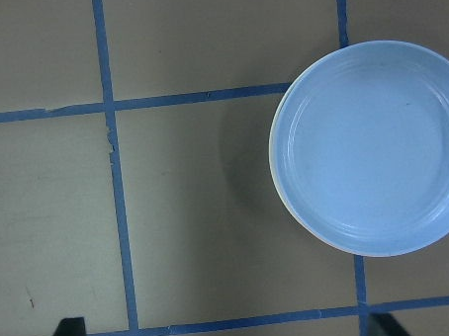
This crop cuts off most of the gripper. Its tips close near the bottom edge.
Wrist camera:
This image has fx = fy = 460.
Input: need to line the fingers up with the blue plate at (379, 145), which way, left or right?
Output: right
Input: The blue plate at (379, 145) — how far ahead of the fingertips along the approach axis?
Output: approx. 0.314 m
